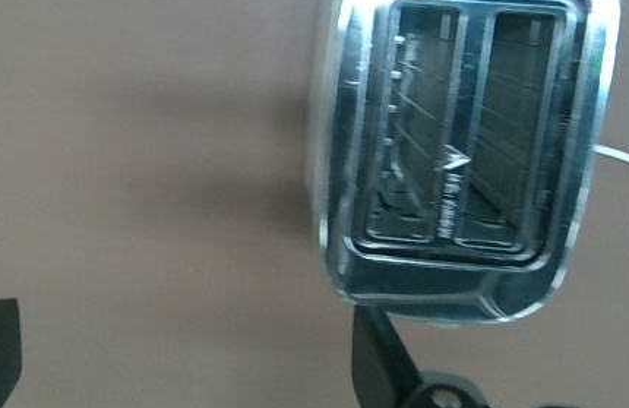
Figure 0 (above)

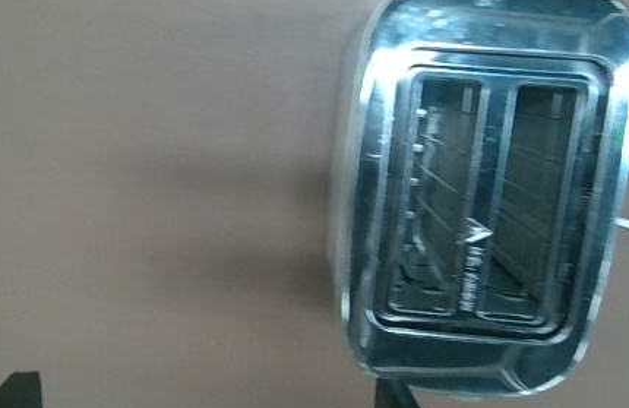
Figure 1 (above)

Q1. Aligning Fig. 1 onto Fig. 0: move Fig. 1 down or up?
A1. up

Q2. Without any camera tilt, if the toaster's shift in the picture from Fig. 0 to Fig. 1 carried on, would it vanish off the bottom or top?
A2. bottom

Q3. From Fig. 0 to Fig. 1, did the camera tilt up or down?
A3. up

